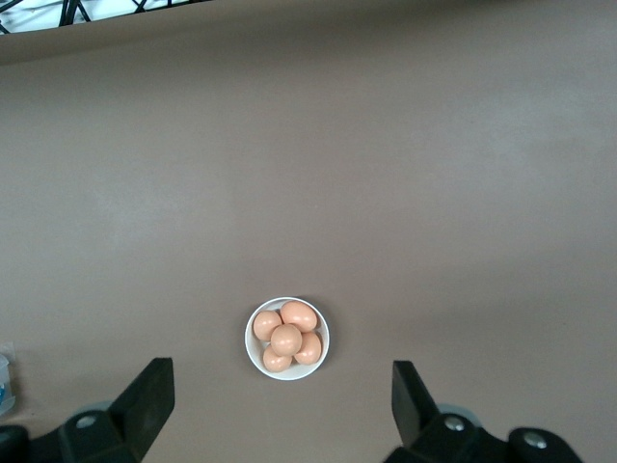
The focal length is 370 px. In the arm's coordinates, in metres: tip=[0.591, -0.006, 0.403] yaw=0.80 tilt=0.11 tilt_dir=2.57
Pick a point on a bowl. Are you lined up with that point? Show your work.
Bowl: at (255, 346)
Where the gripper would land: (307, 271)
Offset right in the image ~ -0.075 m
Offset up in the image ~ -0.105 m
Image right, in the arm's axes = (cos(yaw), sin(yaw)) = (cos(0.80), sin(0.80)) = (0.697, 0.717)
Image up, in the arm's axes = (-sin(yaw), cos(yaw)) = (-0.717, 0.697)
Move = offset right * image right + offset up * image up = -0.075 * (0.697, 0.717) + (-0.105) * (-0.717, 0.697) = (0.023, -0.127) m
Target = tip + move = (0.591, -0.006) + (0.023, -0.127) = (0.614, -0.133) m
Length of the move = sqrt(0.023**2 + (-0.127)**2) = 0.129 m
Lined up (within 0.02 m)? 0.129 >= 0.02, so no
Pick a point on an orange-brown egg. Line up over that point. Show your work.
Orange-brown egg: at (309, 352)
Where the gripper would land: (307, 271)
Offset right in the image ~ 0.003 m
Offset up in the image ~ -0.108 m
Image right, in the arm's axes = (cos(yaw), sin(yaw)) = (cos(0.80), sin(0.80)) = (0.697, 0.717)
Image up, in the arm's axes = (-sin(yaw), cos(yaw)) = (-0.717, 0.697)
Move = offset right * image right + offset up * image up = 0.003 * (0.697, 0.717) + (-0.108) * (-0.717, 0.697) = (0.080, -0.073) m
Target = tip + move = (0.591, -0.006) + (0.080, -0.073) = (0.671, -0.079) m
Length of the move = sqrt(0.080**2 + (-0.073)**2) = 0.108 m
Lined up before moving (within 0.02 m)? 0.108 >= 0.02, so no
